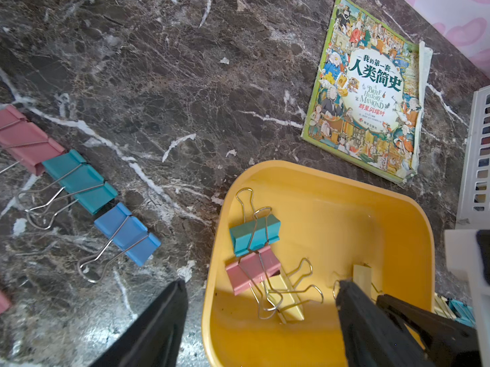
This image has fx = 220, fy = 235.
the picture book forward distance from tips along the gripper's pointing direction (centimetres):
26.6
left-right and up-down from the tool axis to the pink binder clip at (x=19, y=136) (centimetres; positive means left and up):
(18.9, 2.9)
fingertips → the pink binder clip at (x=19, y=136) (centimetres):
21.7
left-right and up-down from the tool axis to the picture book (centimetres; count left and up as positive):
(-15.1, 1.9)
